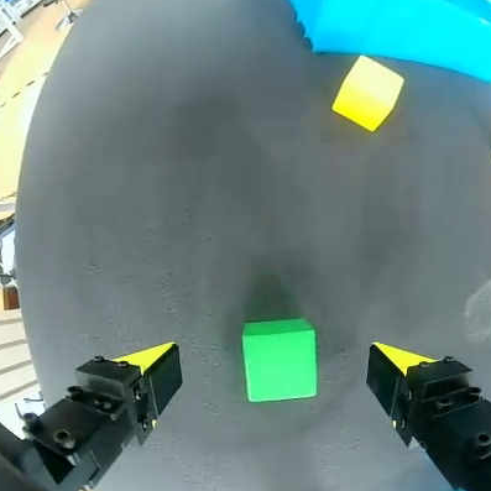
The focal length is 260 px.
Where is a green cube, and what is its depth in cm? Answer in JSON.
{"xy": [280, 350], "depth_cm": 9.5}
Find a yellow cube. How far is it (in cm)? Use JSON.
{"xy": [367, 97], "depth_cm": 11.7}
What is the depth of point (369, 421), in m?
0.125
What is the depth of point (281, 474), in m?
0.119
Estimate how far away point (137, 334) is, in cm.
12.1
